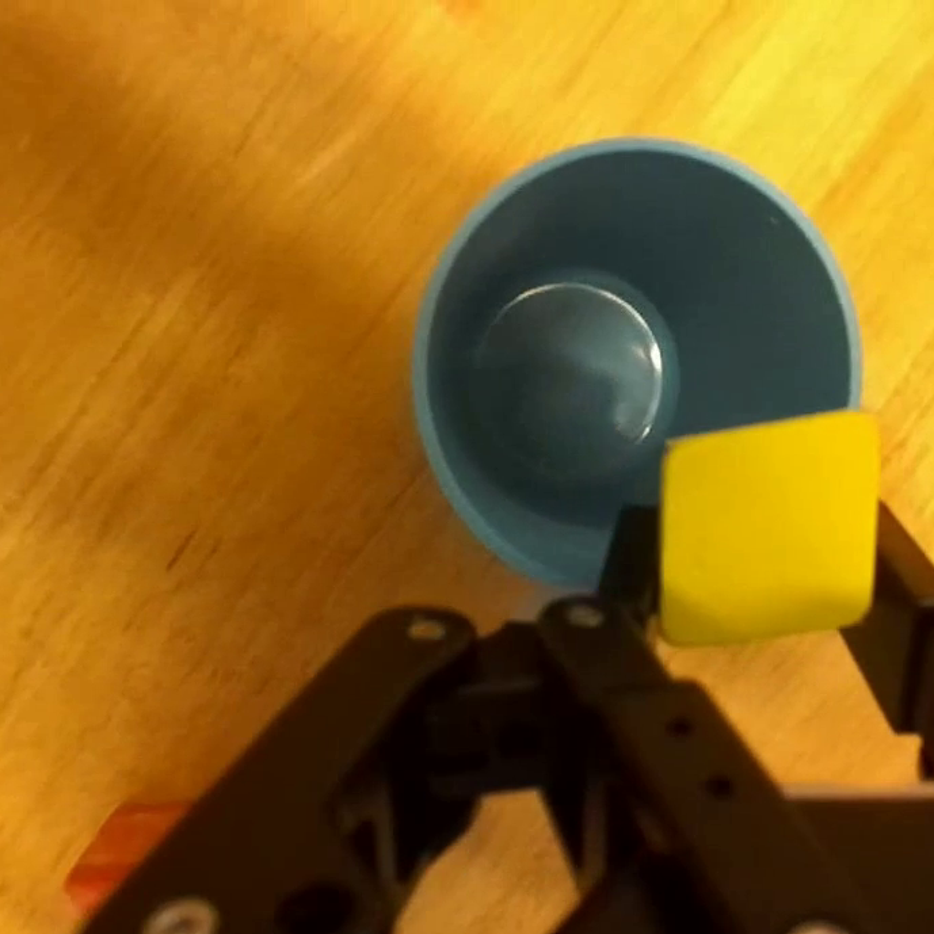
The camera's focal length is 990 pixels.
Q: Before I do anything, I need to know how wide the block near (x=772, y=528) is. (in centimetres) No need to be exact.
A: 3 cm.
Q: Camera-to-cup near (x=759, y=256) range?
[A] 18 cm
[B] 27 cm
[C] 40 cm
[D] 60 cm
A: [A] 18 cm
